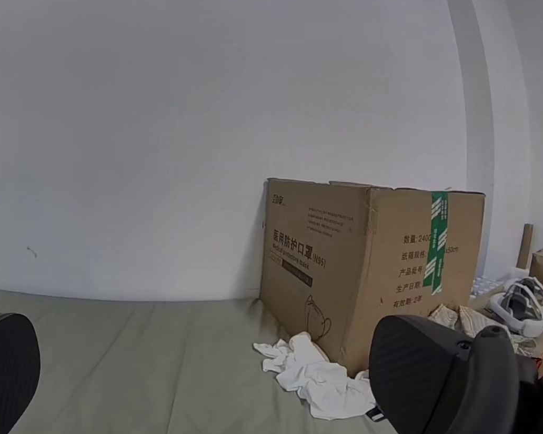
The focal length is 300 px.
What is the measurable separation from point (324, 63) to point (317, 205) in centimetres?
75.7

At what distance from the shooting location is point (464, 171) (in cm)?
173.1

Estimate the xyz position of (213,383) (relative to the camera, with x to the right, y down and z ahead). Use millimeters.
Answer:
(-119, 408, 656)

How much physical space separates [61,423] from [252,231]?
946 mm

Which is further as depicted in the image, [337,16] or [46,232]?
[337,16]

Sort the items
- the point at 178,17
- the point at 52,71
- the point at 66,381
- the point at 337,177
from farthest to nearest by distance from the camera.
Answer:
the point at 337,177
the point at 178,17
the point at 52,71
the point at 66,381

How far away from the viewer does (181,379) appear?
25.52 inches

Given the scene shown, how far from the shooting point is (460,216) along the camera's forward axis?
79.1cm

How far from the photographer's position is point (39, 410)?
1.311 feet

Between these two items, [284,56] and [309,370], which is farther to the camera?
[284,56]

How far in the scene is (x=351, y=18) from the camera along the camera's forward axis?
4.124 ft

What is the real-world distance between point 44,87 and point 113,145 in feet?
1.23

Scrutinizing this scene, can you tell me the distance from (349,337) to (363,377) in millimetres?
110

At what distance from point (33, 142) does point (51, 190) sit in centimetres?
20.1

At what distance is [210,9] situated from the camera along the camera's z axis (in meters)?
1.01

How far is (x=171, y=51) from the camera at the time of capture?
98.1cm

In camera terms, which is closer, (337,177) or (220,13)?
(220,13)

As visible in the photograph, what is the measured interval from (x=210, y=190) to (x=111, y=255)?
45.7 centimetres

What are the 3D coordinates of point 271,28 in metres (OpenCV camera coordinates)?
(0.035, -0.798, 1.117)

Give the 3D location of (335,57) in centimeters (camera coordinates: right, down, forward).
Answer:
(33.0, -72.0, 125.0)

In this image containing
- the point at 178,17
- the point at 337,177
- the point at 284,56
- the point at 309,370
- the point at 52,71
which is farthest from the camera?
the point at 337,177

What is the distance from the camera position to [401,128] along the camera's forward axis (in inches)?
57.17

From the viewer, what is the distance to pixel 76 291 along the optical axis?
97.0cm
